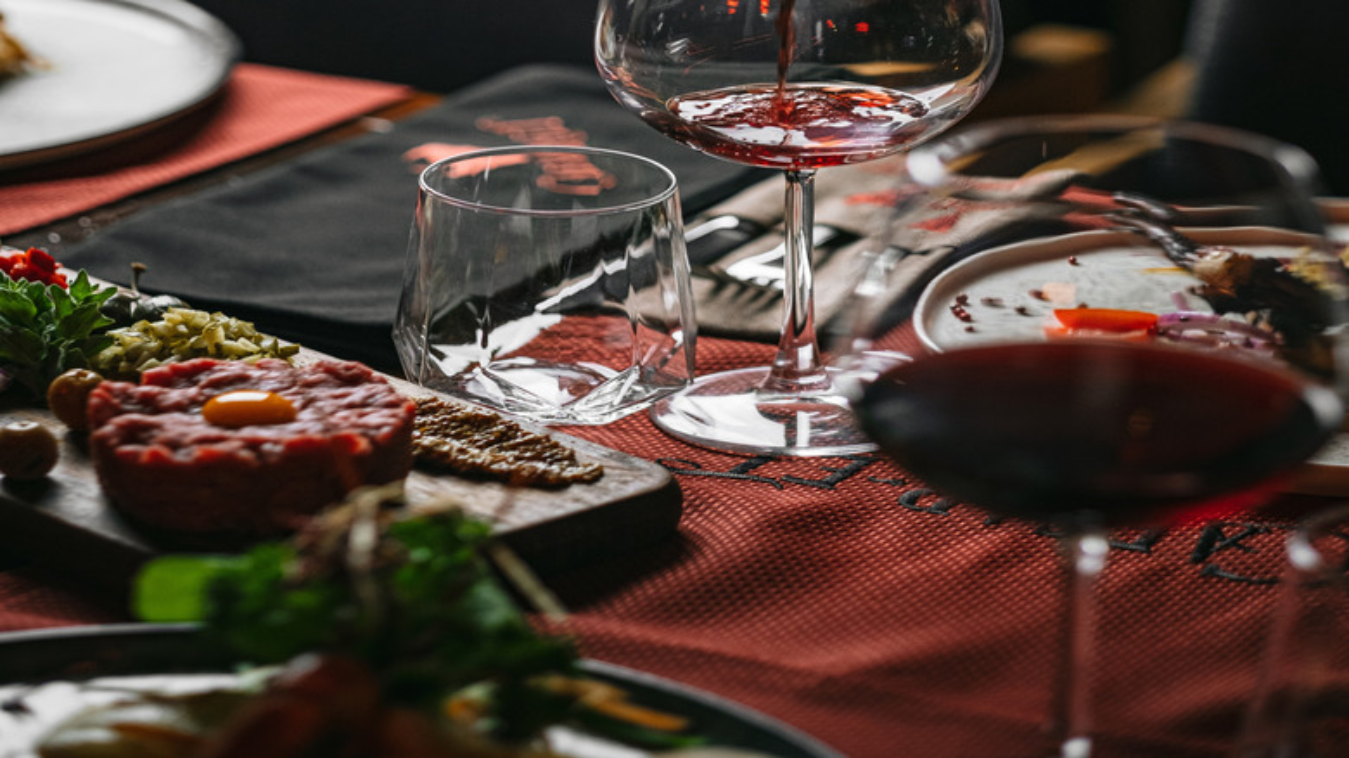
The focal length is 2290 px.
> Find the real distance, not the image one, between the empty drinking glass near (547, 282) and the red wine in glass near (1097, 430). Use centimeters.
24.4cm
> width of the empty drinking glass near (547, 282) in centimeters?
8.8cm
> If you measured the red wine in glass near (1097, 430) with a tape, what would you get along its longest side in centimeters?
10.2cm
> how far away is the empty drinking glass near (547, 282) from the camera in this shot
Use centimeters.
68.7cm
